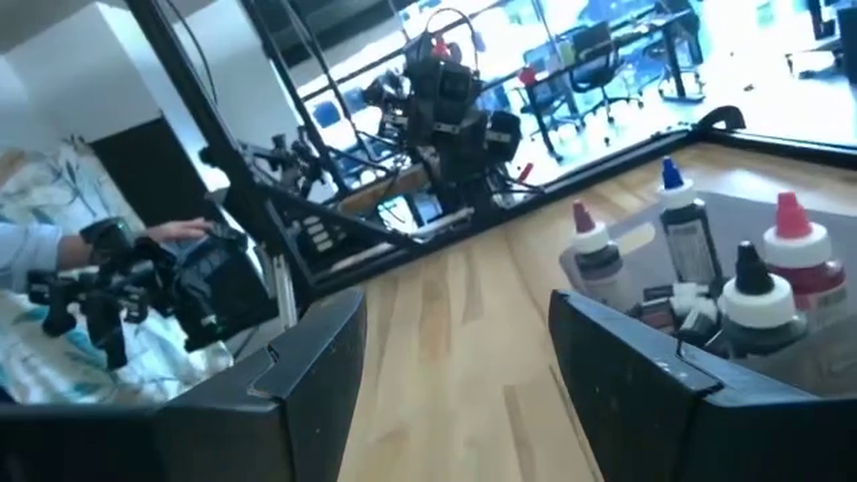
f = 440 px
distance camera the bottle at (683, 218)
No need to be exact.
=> Close to 36 cm.
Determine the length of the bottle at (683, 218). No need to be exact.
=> Approximately 11 cm.
